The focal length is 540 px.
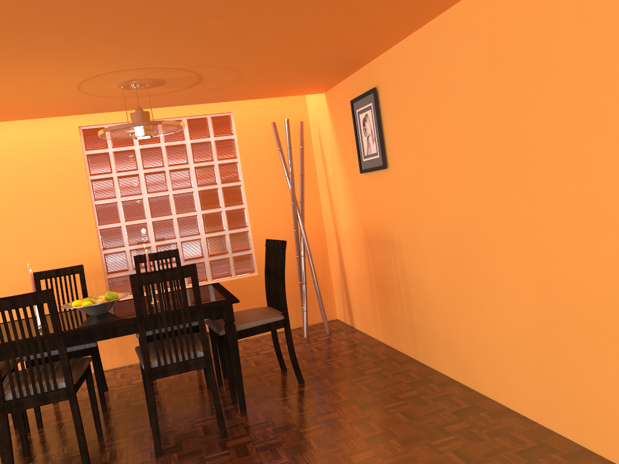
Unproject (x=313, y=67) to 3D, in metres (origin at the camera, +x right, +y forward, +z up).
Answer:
(0.02, 2.95, 0.91)

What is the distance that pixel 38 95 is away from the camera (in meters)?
2.70

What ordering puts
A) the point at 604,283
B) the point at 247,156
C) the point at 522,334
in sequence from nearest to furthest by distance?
1. the point at 604,283
2. the point at 522,334
3. the point at 247,156

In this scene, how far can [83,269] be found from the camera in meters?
3.27

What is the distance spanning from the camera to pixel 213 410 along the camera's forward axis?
9.04 ft

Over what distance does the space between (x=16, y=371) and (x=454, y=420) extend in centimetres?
182

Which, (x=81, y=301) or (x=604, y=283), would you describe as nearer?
(x=604, y=283)

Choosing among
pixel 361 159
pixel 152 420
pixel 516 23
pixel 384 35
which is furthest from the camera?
pixel 361 159

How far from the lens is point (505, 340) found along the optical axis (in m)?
2.25

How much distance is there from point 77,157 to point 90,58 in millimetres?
1647

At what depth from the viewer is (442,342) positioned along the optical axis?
9.03 ft

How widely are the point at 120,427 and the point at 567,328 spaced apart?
2.14m

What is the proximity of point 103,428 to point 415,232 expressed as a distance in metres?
1.90

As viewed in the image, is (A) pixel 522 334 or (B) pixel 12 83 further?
(B) pixel 12 83

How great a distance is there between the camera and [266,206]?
411cm

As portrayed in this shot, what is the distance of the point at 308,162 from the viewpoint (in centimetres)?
420

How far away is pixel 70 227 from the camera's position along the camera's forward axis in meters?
3.70

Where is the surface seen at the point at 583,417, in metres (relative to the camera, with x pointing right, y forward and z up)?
(0.97, 1.89, -0.65)

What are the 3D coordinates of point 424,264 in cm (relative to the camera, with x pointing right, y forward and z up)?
(60, 280, -17)

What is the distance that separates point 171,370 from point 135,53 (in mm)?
1367

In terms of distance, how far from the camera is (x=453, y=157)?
2.40 metres

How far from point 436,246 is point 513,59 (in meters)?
1.01

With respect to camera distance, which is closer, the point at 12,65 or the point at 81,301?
the point at 12,65
